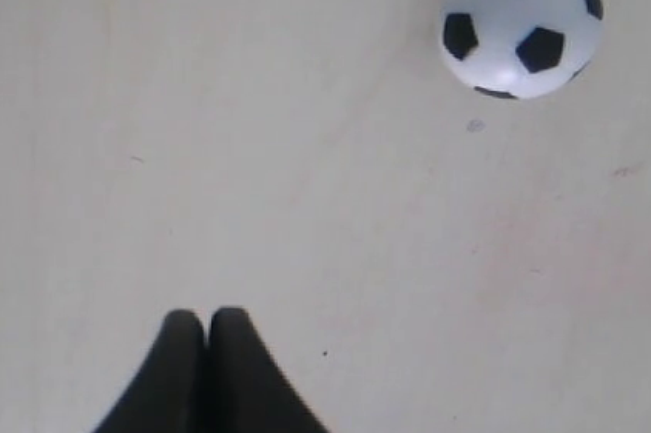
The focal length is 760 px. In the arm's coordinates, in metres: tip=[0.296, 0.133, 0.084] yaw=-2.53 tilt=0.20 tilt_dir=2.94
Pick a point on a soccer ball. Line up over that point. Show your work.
Soccer ball: at (522, 10)
Spot straight below the gripper: (160, 115)
Gap right in the picture ≈ 0.074 m
Gap up in the picture ≈ 0.038 m
Picture right, in the arm's axes = (cos(yaw), sin(yaw)) = (cos(-2.53), sin(-2.53)) = (-0.819, -0.574)
Picture up, in the arm's axes = (-sin(yaw), cos(yaw)) = (0.574, -0.819)
Move = gap right × picture right + gap up × picture up = 0.074 × (-0.819, -0.574) + 0.038 × (0.574, -0.819) = (-0.039, -0.074) m
New position = tip + move = (0.296, 0.133) + (-0.039, -0.074) = (0.257, 0.059) m
Length of the move = √((-0.039)² + (-0.074)²) = 0.084 m
Lined up to begin with (within 0.02 m)? 0.084 ≥ 0.02, so no
